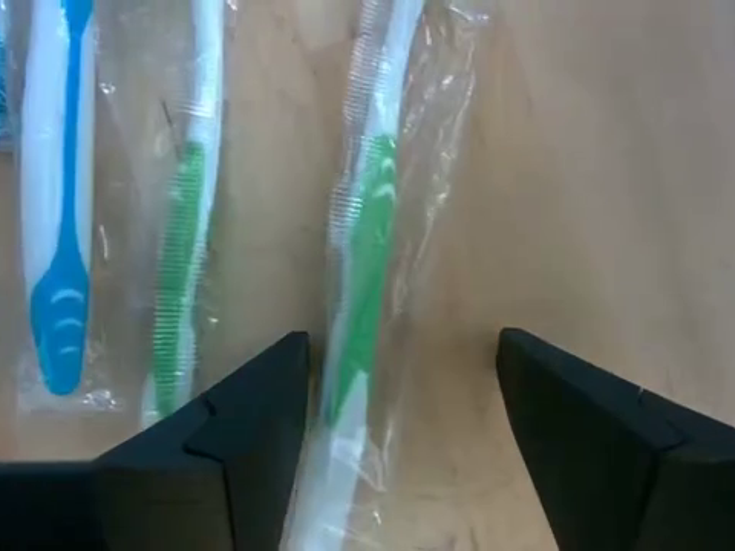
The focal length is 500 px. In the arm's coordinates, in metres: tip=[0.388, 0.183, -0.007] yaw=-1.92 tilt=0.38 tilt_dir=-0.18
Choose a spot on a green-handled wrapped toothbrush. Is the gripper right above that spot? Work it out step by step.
Green-handled wrapped toothbrush: pixel (368, 291)
Going straight down, the gripper lands at: (414, 355)
Gap right in the picture ≈ -0.010 m
Gap up in the picture ≈ 0.015 m
Picture right, in the arm's axes = (cos(yaw), sin(yaw)) = (cos(-1.92), sin(-1.92)) = (-0.342, -0.940)
Picture up, in the arm's axes = (-sin(yaw), cos(yaw)) = (0.940, -0.342)
Move = gap right * picture right + gap up * picture up = -0.010 * (-0.342, -0.940) + 0.015 * (0.940, -0.342) = (0.018, 0.004) m
Target = tip + move = (0.388, 0.183) + (0.018, 0.004) = (0.406, 0.187) m
Distance to move = sqrt(0.018^2 + 0.004^2) = 0.018 m
Lined up (within 0.02 m)? 0.018 < 0.02, so yes
